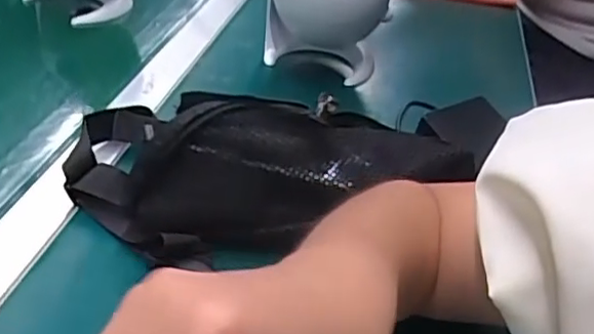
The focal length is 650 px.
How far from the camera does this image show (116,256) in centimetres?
42.3

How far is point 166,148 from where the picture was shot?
42.2 cm

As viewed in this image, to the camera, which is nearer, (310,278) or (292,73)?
(310,278)

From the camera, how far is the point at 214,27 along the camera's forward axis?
32.36 inches

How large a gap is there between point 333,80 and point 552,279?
44.5cm

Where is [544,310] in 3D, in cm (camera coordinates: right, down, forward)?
(10.8, 6.3, 27.7)

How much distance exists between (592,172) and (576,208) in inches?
0.77

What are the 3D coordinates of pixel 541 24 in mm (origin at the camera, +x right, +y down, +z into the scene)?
(390, -225, 1056)

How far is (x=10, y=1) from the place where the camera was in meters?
1.10

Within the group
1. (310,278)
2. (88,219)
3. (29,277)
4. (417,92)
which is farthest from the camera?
(417,92)

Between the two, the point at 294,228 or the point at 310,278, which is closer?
the point at 310,278

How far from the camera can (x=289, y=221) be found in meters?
0.42

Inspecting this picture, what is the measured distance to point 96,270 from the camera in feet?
1.35

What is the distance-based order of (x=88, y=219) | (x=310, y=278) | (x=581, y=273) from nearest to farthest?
1. (x=310, y=278)
2. (x=581, y=273)
3. (x=88, y=219)

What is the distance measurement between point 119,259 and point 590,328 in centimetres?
28.7

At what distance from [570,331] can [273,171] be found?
22.2cm

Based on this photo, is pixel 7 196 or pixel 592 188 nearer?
pixel 592 188

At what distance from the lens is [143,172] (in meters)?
0.42

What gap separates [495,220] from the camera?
11.32 inches

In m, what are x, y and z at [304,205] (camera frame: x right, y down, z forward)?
(0.005, 0.026, 0.422)

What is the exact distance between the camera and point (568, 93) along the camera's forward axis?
107.5 cm

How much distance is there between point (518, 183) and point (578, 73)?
0.88 meters

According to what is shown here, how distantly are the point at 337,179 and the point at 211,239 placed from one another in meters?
0.09
